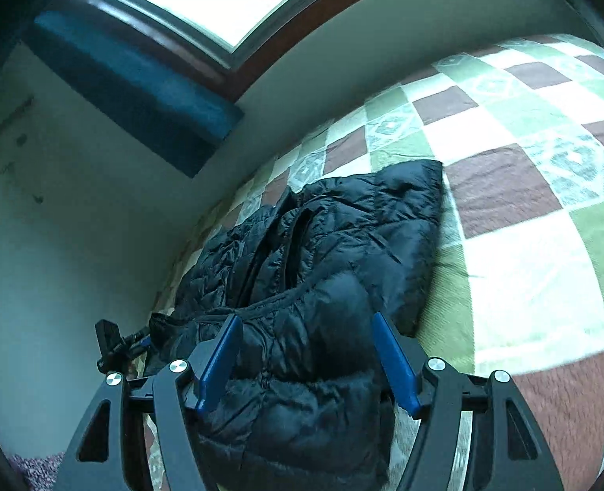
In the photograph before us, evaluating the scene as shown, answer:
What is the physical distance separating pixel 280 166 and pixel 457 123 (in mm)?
460

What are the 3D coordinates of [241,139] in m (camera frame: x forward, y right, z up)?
(0.749, -0.205, 0.359)

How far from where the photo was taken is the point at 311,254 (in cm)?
25.9

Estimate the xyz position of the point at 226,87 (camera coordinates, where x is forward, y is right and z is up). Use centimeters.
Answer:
(61.7, -23.9, 49.9)

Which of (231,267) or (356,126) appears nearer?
(231,267)

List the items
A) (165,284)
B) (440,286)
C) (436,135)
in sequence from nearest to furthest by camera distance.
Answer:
(440,286), (436,135), (165,284)

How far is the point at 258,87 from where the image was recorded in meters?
0.597

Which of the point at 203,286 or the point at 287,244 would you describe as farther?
the point at 203,286

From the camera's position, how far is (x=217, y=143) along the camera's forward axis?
0.678 m

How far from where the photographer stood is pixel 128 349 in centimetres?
41.6

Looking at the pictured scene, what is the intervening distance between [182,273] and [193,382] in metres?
0.798

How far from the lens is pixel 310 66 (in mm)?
520

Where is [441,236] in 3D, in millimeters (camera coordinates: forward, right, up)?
(199, 129, 9)

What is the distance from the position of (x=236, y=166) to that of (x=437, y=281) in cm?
81.1

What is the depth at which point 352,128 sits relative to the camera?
459 mm

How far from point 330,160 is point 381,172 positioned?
0.645ft

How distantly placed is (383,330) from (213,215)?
2.904ft

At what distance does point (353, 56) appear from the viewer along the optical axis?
1.530 ft

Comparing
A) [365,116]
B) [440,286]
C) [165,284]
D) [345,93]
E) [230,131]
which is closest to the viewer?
[440,286]

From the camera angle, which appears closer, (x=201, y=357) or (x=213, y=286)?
(x=201, y=357)

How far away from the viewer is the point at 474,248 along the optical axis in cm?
16.6

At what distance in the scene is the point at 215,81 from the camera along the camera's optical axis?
62.1 centimetres

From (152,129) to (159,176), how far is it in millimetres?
356
